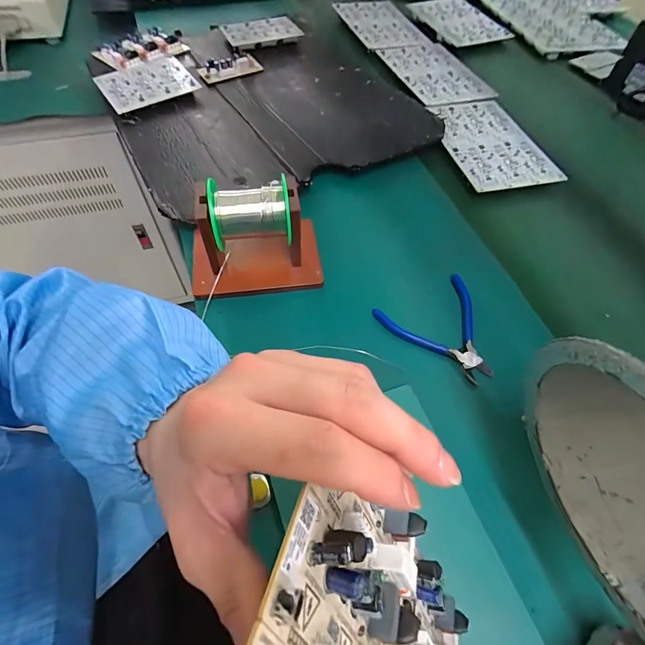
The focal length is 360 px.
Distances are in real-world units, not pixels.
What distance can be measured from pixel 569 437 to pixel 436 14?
0.867 metres

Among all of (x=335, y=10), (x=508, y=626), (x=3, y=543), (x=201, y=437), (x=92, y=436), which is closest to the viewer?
(x=201, y=437)

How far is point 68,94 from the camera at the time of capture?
664mm

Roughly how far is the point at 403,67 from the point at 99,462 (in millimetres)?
725

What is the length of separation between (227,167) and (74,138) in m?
0.405

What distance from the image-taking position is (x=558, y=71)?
68.6 centimetres

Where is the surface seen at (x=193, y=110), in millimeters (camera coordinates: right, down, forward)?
(-202, -332, 569)

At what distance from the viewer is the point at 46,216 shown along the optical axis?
78.8cm

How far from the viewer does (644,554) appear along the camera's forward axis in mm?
227

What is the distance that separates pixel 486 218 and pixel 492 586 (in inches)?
15.39

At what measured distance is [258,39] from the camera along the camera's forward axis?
65.8cm

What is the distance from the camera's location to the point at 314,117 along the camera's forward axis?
0.563 meters

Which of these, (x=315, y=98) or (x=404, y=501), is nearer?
(x=404, y=501)

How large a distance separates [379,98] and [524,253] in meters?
0.332

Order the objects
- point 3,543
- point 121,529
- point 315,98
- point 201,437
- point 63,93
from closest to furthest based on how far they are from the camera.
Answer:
point 201,437
point 3,543
point 121,529
point 315,98
point 63,93

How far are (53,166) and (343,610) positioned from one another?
893 mm

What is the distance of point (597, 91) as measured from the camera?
65.4 centimetres

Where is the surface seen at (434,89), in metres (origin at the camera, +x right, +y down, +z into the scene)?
(0.184, -0.384, 0.600)

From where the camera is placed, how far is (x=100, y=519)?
13.84 inches

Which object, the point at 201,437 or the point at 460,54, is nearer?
the point at 201,437

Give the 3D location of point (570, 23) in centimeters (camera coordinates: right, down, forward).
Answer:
(51.6, -62.2, 75.7)

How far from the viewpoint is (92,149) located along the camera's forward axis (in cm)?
70.5

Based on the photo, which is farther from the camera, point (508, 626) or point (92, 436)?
point (508, 626)
